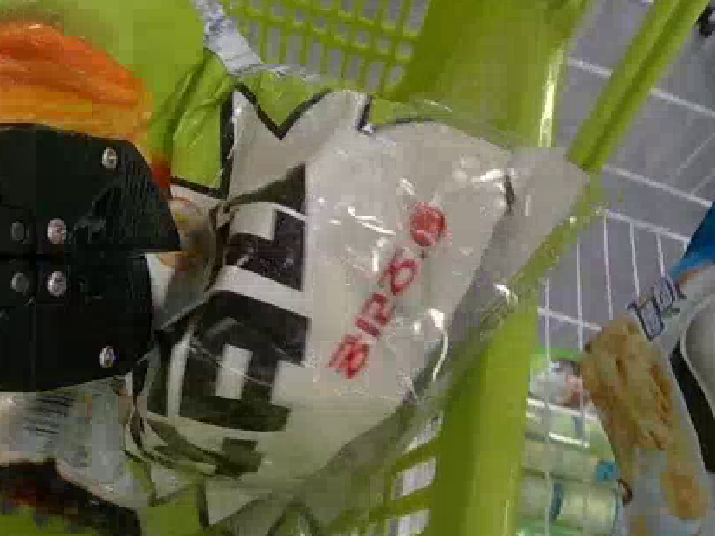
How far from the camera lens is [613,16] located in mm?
2021

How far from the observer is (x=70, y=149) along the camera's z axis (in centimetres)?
13.0

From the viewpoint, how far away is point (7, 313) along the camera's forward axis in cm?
12.3

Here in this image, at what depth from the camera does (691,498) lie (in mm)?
335

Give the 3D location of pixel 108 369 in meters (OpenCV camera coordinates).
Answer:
(-0.052, 0.021, 0.148)

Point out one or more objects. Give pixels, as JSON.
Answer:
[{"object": "white snack bag", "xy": [380, 284]}]

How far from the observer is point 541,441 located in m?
0.636

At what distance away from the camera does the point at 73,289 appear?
0.137 m

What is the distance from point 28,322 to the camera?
0.419 ft

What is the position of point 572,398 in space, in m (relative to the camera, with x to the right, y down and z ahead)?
(0.210, 0.128, 0.656)

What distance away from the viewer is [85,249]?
0.138 metres
